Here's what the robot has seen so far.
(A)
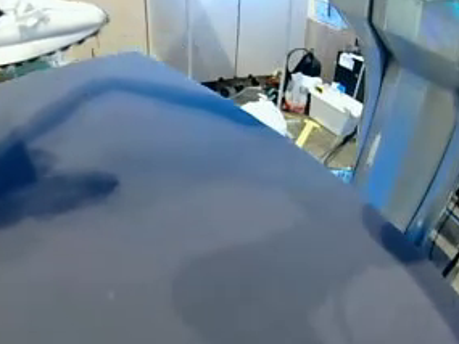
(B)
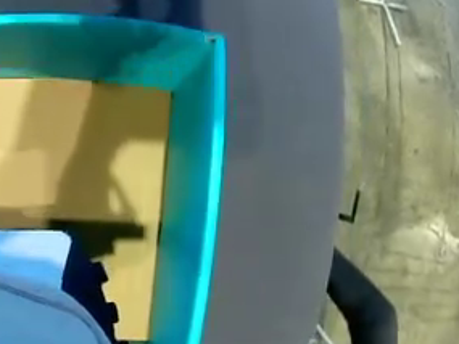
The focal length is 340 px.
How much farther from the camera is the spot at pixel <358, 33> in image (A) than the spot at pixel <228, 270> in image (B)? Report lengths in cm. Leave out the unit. 39.4
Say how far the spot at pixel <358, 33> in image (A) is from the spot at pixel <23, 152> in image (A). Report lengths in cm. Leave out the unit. 83.3
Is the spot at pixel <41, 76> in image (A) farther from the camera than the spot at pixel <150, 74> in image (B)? Yes.
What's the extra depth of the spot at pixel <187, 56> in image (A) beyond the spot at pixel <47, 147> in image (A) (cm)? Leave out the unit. 191.2
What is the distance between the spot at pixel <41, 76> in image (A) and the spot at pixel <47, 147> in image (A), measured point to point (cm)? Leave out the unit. 51.0
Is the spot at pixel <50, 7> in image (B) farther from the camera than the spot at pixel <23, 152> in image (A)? No.
